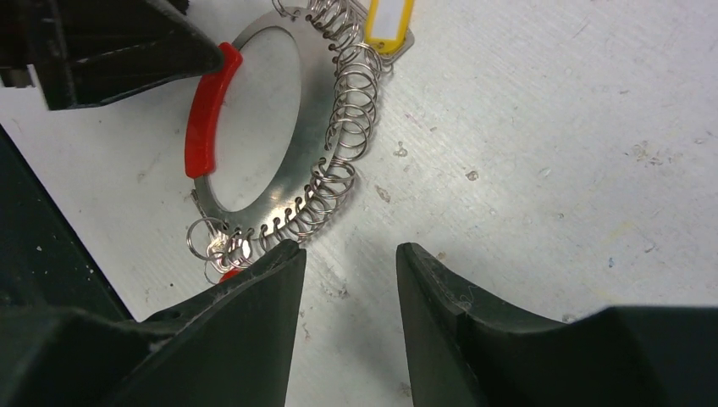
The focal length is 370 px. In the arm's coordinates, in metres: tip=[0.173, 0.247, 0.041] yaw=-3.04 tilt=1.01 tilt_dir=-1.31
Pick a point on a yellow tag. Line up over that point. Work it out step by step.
Yellow tag: pixel (382, 20)
Going straight down, the gripper lands at: (368, 247)
Error right in the picture ~ 0.008 m
Error up in the picture ~ 0.121 m
Picture right, in the arm's axes = (cos(yaw), sin(yaw)) = (cos(-3.04), sin(-3.04)) = (-0.995, -0.101)
Picture up, in the arm's axes = (-sin(yaw), cos(yaw)) = (0.101, -0.995)
Move = error right * picture right + error up * picture up = 0.008 * (-0.995, -0.101) + 0.121 * (0.101, -0.995) = (0.004, -0.121) m
New position = tip + move = (0.173, 0.247) + (0.004, -0.121) = (0.177, 0.126) m
Length of the move = sqrt(0.004**2 + (-0.121)**2) = 0.121 m
Lined up before moving (within 0.02 m)? 0.121 >= 0.02, so no
